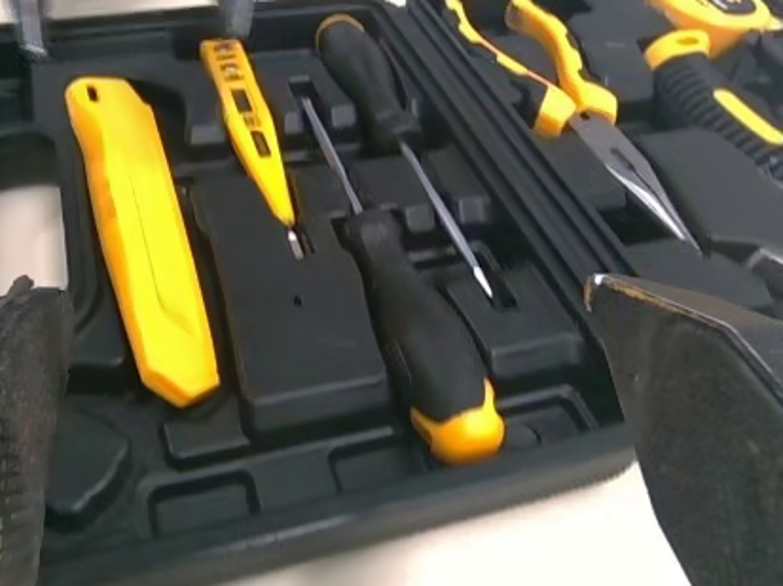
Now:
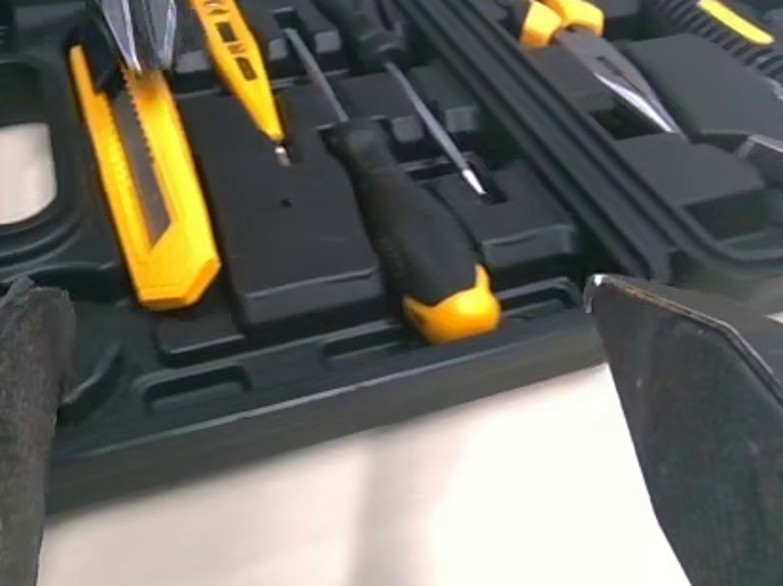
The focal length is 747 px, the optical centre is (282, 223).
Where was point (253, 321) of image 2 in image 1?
[260, 427]
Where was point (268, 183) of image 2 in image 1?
[279, 276]
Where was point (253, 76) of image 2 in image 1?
[267, 153]
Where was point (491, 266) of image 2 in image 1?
[498, 378]
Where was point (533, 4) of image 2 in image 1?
[549, 88]
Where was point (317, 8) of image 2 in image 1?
[333, 79]
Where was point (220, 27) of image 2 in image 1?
[236, 95]
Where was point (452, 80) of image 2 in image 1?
[465, 167]
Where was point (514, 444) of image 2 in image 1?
[513, 565]
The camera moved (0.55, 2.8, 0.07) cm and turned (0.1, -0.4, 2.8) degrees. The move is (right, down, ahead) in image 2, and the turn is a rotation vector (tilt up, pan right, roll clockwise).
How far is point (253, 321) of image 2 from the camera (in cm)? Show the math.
Same point in image 1: (260, 427)
Lens distortion: small
Corrected for the turn = (260, 427) rotated by (-0.1, 0.4, -2.8) degrees = (275, 429)
Disparity in y = 429 - 321 = 108 px
Pixels from centre = 429 - 223 = 206 px
Depth = (focal length * move down - pixels from centre * move ahead) / disparity = (747 * 2.8 - 206 * 0.07) / 108 = (2091.6 - 14.42) / 108 = 2077.18 / 108 = 19.2 cm
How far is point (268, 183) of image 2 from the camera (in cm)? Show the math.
Same point in image 1: (279, 276)
Lens distortion: small
Corrected for the turn = (279, 276) rotated by (-0.1, 0.4, -2.8) degrees = (287, 277)
Disparity in y = 277 - 183 = 94 px
Pixels from centre = 277 - 223 = 54 px
Depth = (focal length * move down - pixels from centre * move ahead) / disparity = (747 * 2.8 - 54 * 0.07) / 94 = (2091.6 - 3.78) / 94 = 2087.82 / 94 = 22.2 cm
